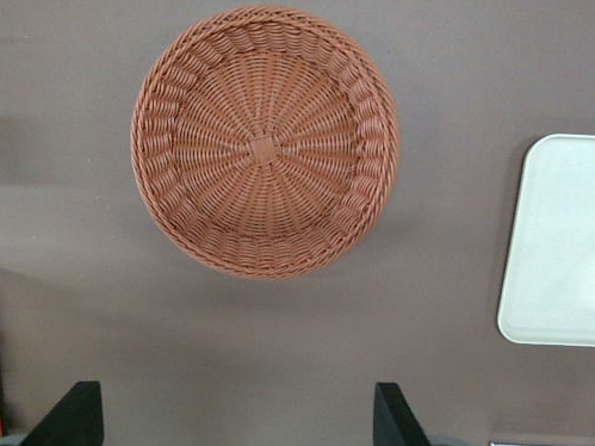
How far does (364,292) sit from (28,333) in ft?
1.50

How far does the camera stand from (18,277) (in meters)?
0.59

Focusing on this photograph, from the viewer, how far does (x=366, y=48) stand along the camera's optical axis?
0.53 metres

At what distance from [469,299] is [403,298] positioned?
0.08m

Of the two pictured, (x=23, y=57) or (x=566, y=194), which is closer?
(x=23, y=57)

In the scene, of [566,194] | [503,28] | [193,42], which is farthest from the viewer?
[566,194]

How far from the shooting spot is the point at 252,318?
60.4 cm

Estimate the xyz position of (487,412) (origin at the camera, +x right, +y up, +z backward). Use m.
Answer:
(0.260, -0.260, -0.634)

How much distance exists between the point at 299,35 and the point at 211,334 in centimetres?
38.3

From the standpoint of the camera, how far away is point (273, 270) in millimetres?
535

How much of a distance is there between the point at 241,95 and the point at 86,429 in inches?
17.92

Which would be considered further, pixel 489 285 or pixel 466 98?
pixel 489 285

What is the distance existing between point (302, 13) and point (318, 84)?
8.1 centimetres

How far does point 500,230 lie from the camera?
1.904 ft

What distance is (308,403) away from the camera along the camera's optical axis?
2.069ft

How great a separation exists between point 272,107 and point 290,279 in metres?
0.21

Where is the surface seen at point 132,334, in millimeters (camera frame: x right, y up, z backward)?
(-222, -151, -608)

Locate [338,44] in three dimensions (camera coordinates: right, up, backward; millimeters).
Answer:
(42, 185, -489)

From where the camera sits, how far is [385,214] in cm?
57.5

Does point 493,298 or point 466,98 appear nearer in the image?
point 466,98

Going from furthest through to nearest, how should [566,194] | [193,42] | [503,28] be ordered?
[566,194] > [503,28] > [193,42]

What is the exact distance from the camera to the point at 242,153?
21.69 inches

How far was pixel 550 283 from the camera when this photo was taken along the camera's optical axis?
1.949ft
